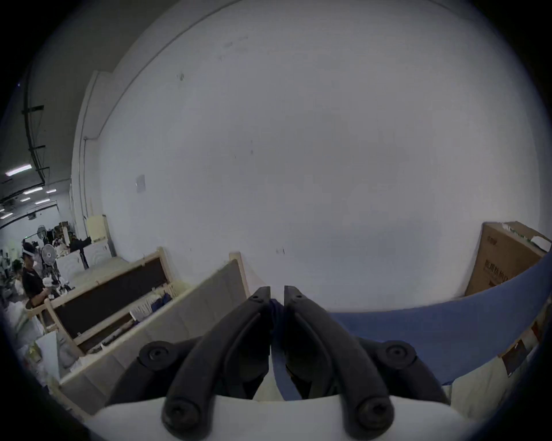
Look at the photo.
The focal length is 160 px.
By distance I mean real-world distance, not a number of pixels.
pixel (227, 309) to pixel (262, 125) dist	98.7 centimeters.
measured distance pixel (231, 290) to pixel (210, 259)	32.1 centimeters.
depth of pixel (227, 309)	77.9 centimeters.
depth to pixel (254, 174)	81.5 centimeters.
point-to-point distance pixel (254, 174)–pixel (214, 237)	48.2 centimeters.
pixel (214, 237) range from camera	99.6 centimeters.
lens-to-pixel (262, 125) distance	74.0 centimeters.
